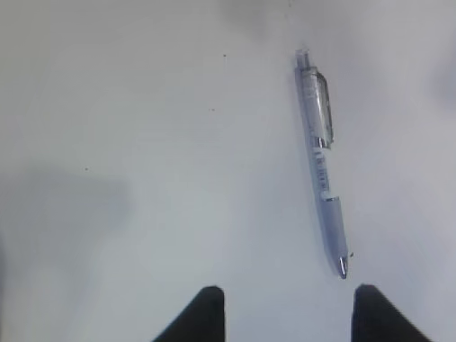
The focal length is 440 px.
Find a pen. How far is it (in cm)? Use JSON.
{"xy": [313, 83], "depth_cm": 27.8}
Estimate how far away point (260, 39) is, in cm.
27.8
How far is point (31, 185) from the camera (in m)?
0.27
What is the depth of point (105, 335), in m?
0.28
